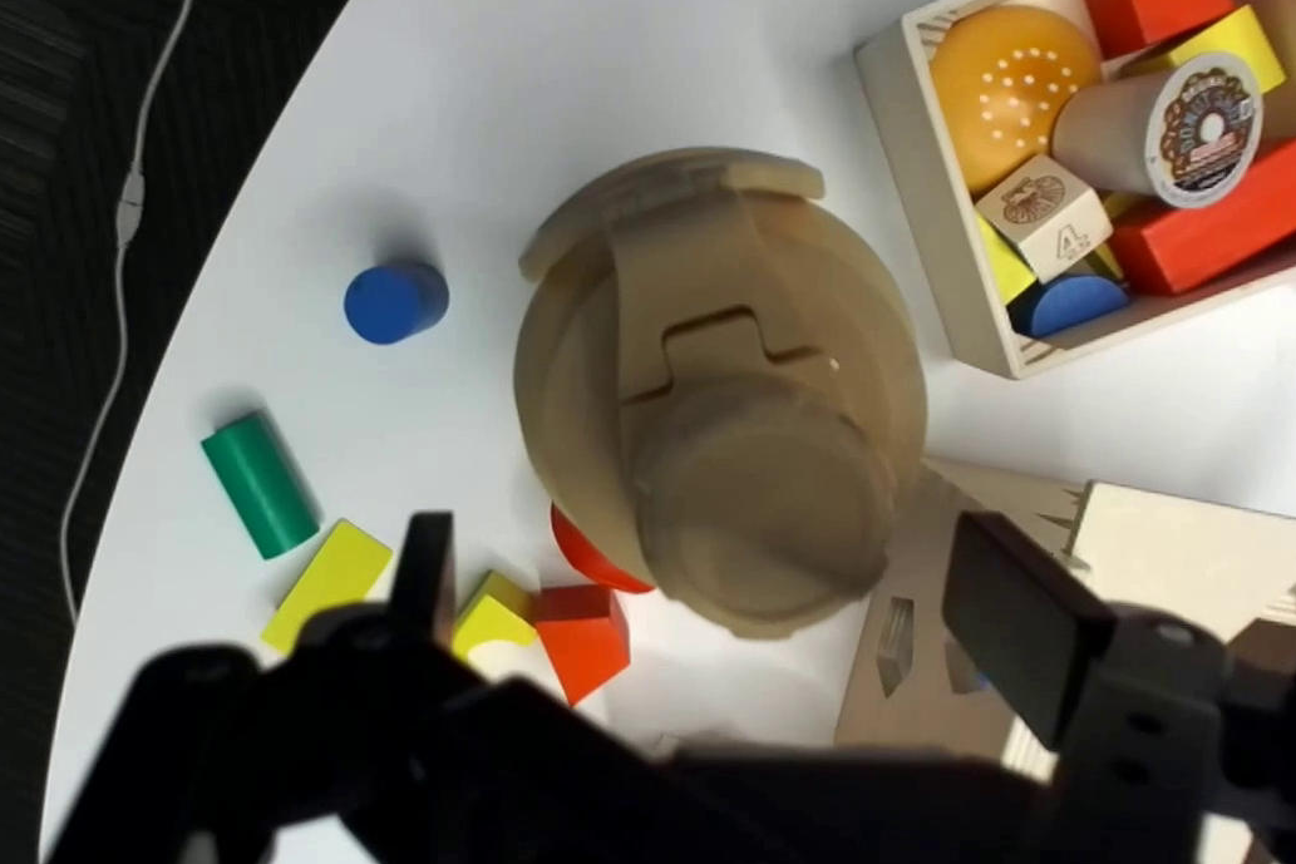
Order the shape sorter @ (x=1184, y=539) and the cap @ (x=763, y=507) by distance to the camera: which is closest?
the cap
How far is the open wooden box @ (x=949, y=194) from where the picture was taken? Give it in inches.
12.9 in
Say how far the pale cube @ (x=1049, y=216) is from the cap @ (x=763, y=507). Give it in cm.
26.6 cm
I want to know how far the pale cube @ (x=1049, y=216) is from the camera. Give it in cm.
33.8 cm
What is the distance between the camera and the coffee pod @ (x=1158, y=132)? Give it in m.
0.307 m
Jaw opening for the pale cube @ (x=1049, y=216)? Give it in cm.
4.1 cm
